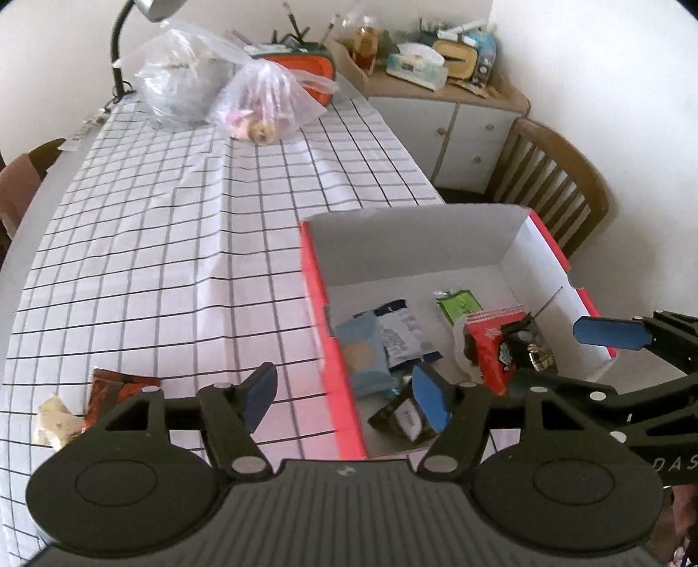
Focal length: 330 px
<question>Measured from the camera, is the light blue packet seen at 362,353 farther than the red-and-white cardboard box seen at 314,279? Reply YES or NO.</question>
<answer>YES</answer>
<question>How far away does the green packet seen at 458,305 sit from the point where this was shot (centimetres)?</question>
<answer>roughly 35.8cm</answer>
<question>Report the depth value at the orange case seen at 308,66. Use centimetres.</question>
<answer>roughly 52.5cm</answer>
<question>How far from the camera would you say pixel 88,294 is (centimetres)?</question>
<answer>roughly 32.9cm</answer>
<question>Need depth of the wooden chair seen at 554,175 from the camera. Use centimetres.</question>
<answer>roughly 81.5cm</answer>
<question>What distance is the black packet seen at 528,349 from the camera at (centimetres)?</question>
<answer>roughly 26.5cm</answer>
<question>The red packet seen at 484,349 is how far from the green packet seen at 458,305 (centimetres)?</question>
<answer>roughly 8.6cm</answer>
